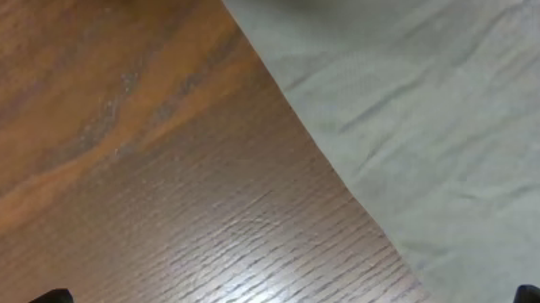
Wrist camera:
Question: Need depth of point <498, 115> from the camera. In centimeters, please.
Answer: 19.5 centimeters

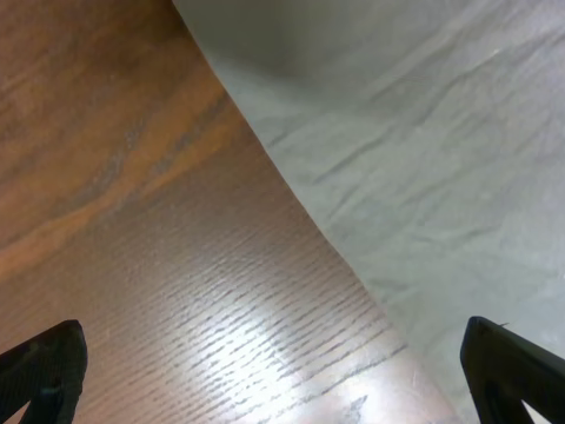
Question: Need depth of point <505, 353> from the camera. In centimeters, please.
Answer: 8.0 centimeters

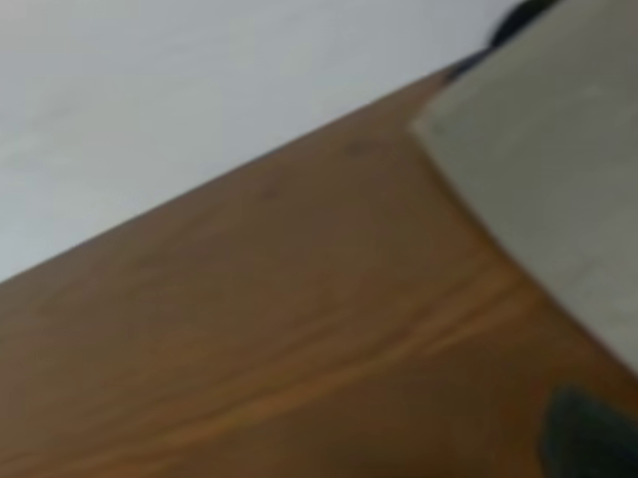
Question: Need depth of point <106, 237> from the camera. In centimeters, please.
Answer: 60.5 centimeters

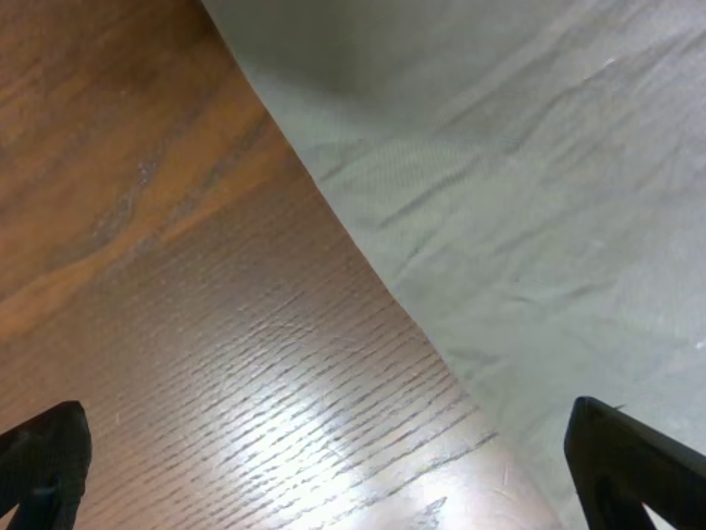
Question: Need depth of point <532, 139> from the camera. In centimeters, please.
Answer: 19.6 centimeters

